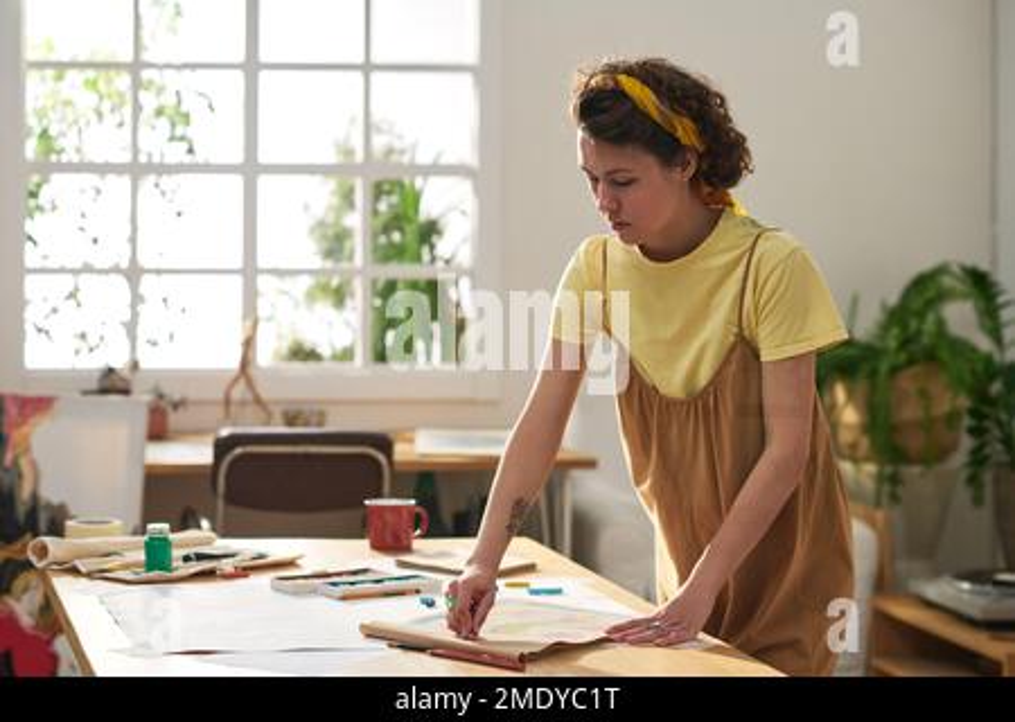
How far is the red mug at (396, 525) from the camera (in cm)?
451.1
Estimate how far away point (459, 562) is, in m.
4.256
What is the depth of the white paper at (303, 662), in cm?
341.1
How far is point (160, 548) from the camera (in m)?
4.152
